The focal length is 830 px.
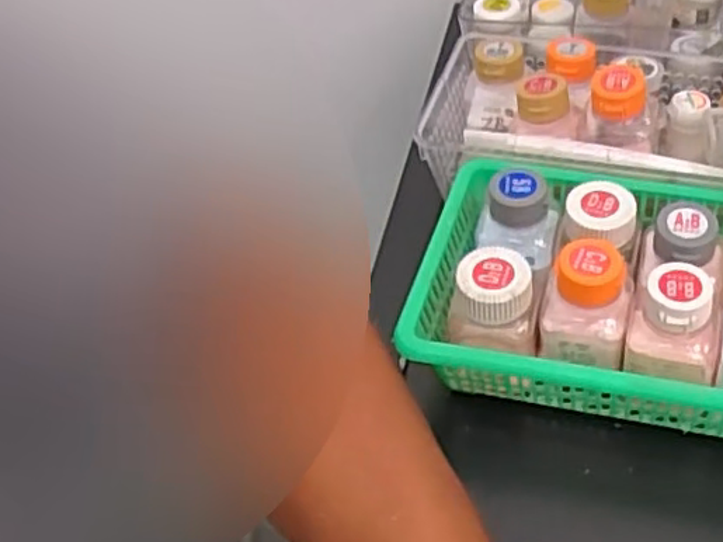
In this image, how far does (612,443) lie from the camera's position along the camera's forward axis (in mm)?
394

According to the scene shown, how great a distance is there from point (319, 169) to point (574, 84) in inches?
20.43

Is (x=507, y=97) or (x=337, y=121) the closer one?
(x=507, y=97)

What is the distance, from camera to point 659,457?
1.266ft

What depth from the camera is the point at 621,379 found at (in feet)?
1.127

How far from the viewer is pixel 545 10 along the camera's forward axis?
0.589 meters

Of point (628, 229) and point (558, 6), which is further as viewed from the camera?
point (558, 6)

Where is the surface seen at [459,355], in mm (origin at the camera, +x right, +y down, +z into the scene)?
(44, 37, 368)

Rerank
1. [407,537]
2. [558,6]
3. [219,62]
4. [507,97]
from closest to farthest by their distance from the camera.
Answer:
[407,537], [507,97], [558,6], [219,62]

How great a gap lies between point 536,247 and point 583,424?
9.0cm

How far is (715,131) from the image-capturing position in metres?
0.442

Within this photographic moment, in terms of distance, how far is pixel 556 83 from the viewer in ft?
1.475

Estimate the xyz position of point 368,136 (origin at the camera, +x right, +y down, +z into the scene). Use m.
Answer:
(0.010, -0.147, 0.907)

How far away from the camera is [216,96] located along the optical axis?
0.932 metres

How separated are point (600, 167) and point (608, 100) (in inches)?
1.44

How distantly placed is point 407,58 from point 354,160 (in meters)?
0.168

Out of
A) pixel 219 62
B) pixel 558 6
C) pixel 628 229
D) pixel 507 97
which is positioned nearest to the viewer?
pixel 628 229

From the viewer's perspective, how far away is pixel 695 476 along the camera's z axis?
383mm

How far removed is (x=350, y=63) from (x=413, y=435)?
0.550 meters

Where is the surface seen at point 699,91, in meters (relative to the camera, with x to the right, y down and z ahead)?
(0.206, -0.109, 0.475)

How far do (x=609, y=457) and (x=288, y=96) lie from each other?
2.005 feet

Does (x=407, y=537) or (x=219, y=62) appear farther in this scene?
(x=219, y=62)

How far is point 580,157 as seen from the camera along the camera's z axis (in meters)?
0.431
